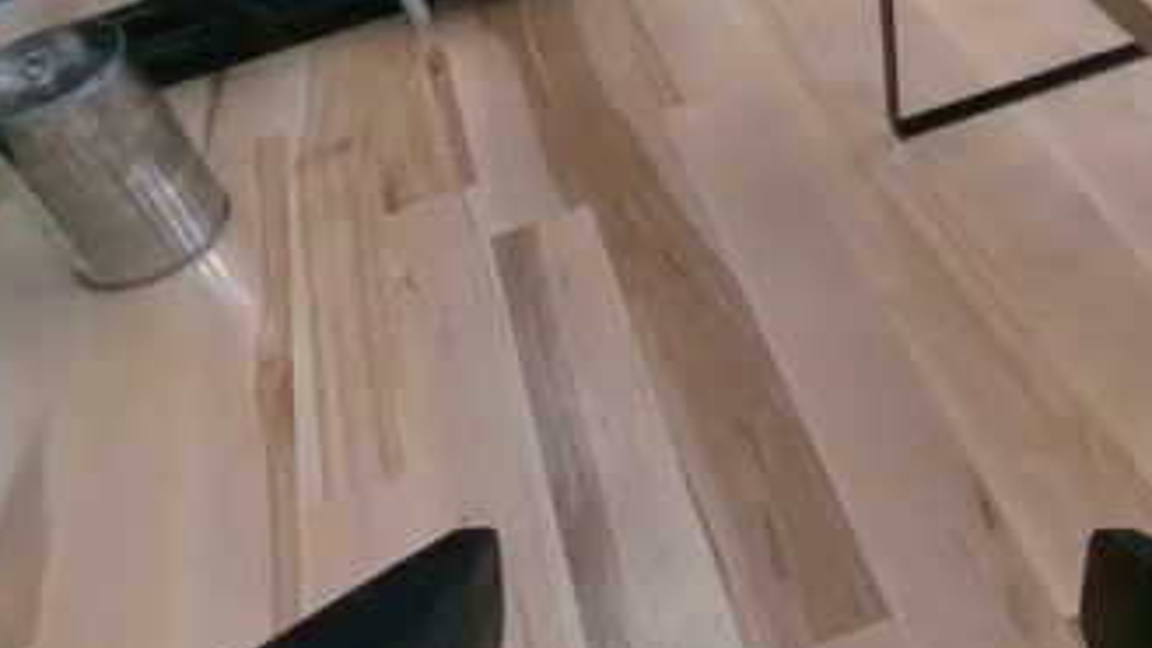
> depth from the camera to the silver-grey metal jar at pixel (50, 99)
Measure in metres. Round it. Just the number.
0.47
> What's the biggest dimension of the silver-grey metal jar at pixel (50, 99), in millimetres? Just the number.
112
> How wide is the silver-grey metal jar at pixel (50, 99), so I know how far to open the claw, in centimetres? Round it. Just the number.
7
